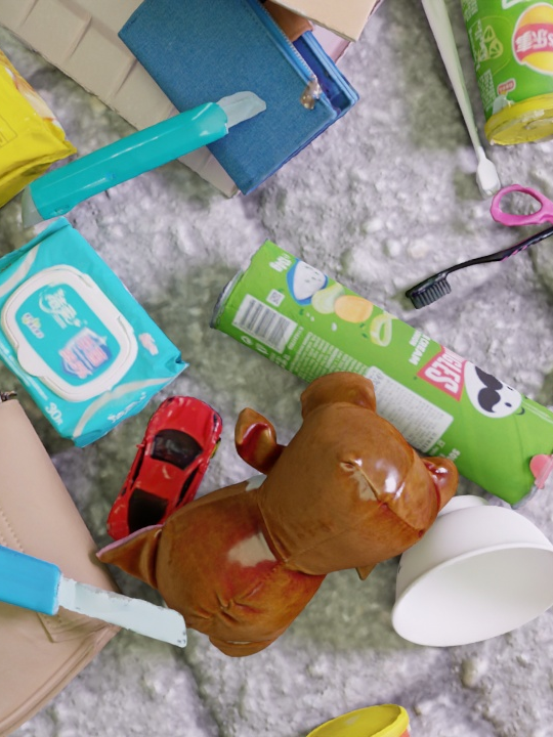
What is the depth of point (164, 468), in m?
0.60
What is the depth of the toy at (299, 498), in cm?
57.3
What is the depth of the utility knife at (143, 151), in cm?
59.3
